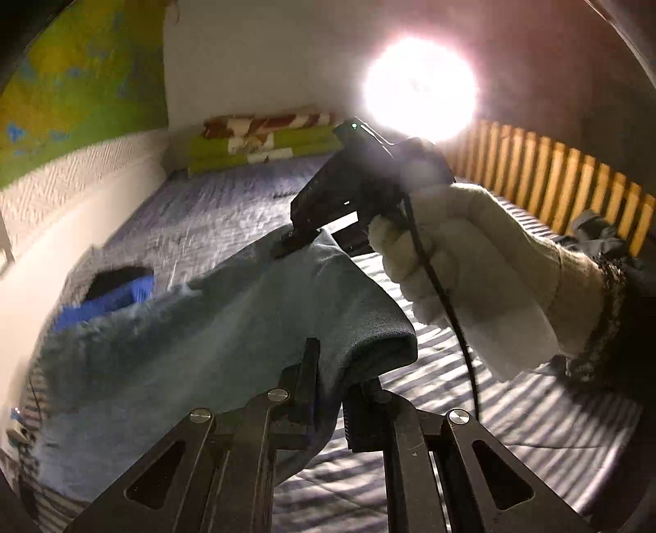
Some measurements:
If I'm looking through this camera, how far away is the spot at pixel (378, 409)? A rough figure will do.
Measured from the camera, the spot at pixel (378, 409) is 7cm away.
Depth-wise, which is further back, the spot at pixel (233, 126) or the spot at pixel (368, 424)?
Of the spot at pixel (233, 126) and the spot at pixel (368, 424), the one with the larger depth is the spot at pixel (233, 126).
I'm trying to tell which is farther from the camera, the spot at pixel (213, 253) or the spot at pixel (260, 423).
From the camera's viewpoint, the farther of the spot at pixel (213, 253) and the spot at pixel (260, 423) is the spot at pixel (213, 253).
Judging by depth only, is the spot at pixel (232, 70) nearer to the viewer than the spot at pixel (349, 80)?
Yes
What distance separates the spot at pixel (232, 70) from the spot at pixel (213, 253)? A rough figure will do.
Going straight from the spot at pixel (232, 70) to the spot at pixel (213, 253) covers 140cm.
